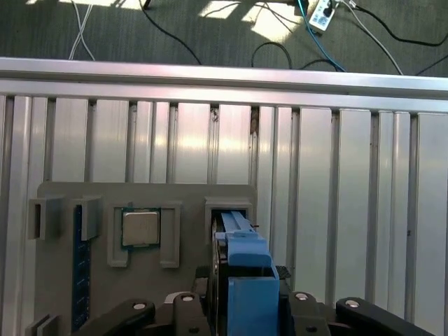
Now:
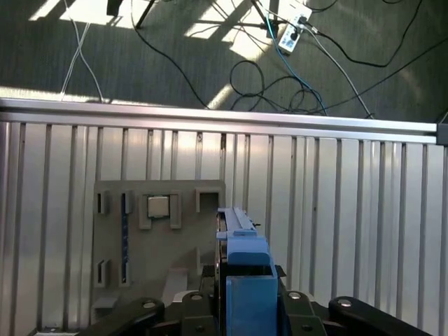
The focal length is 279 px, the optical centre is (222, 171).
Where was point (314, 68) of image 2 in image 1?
[352, 49]
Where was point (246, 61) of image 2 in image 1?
[271, 43]
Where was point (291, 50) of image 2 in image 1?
[324, 28]
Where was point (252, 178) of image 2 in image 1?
[303, 182]
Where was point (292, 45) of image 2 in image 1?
[326, 22]
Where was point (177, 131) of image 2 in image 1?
[177, 103]
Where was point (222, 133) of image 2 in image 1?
[252, 106]
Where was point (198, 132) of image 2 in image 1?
[212, 105]
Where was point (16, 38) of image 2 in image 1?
[12, 24]
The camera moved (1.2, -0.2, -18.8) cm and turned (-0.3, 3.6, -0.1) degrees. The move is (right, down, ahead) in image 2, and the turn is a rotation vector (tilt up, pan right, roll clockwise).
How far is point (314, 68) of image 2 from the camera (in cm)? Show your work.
Same point in image 1: (352, 49)
Lens distortion: small
Without the rotation = (352, 49) rotated by (0.3, -3.6, 0.1) degrees = (332, 51)
Shift in x = 332 - 314 = 18 px
Pixels from centre = 332 - 222 = 110 px
Depth = (focal length · move right - pixels from centre · move ahead) / shift = (279 · 1.2 - 110 · (-18.8)) / 18 = (334.8 - (-2068)) / 18 = 2402.8 / 18 = 133.5 cm
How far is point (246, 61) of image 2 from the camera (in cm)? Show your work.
Same point in image 1: (271, 43)
Lens distortion: small
Without the rotation = (271, 43) rotated by (0.3, -3.6, 0.1) degrees = (253, 42)
Shift in y = 42 - 61 = -19 px
Pixels from centre = 42 - 171 = -129 px
Depth = (focal length · move down - pixels from centre · move ahead) / shift = (279 · (-0.2) - (-129) · (-18.8)) / (-19) = (-55.8 - 2425.2) / (-19) = -2481 / (-19) = 130.6 cm
